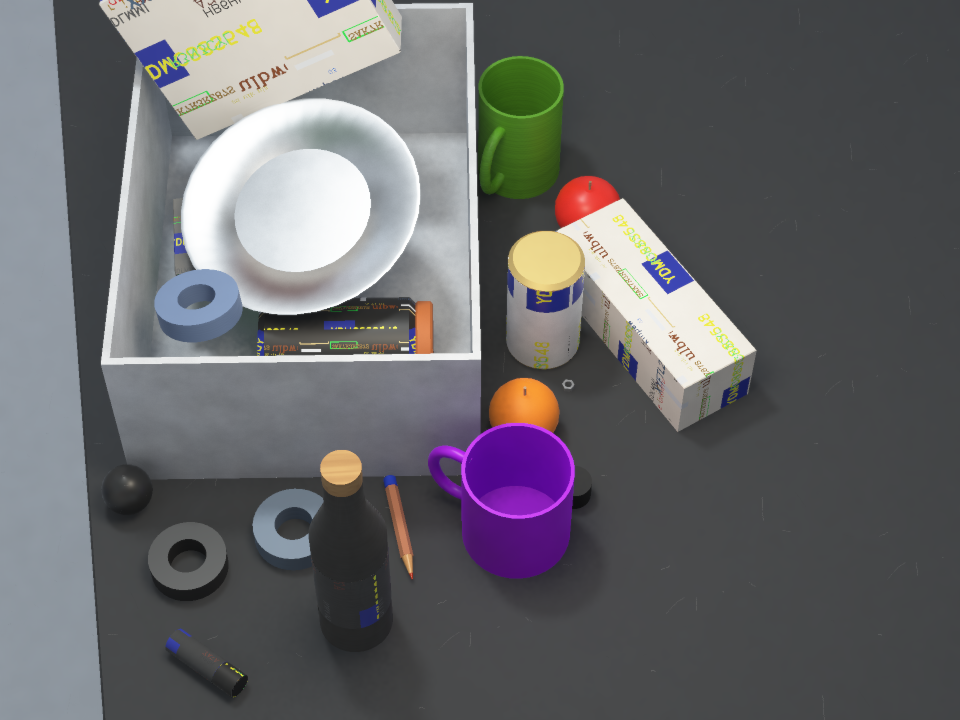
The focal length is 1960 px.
What's the depth of the pencil at 399,522 in this frame?
(A) 260 cm
(B) 165 cm
B
What's the depth of the surface at 550,91 in this frame?
(A) 291 cm
(B) 184 cm
B
What's the depth of the surface at 658,484 in this frame?
(A) 255 cm
(B) 73 cm
(C) 168 cm
(D) 111 cm
C
What's the depth of the surface at 117,64 in this frame?
(A) 109 cm
(B) 197 cm
B
What's the depth of the surface at 602,360 in this frame?
(A) 176 cm
(B) 107 cm
A
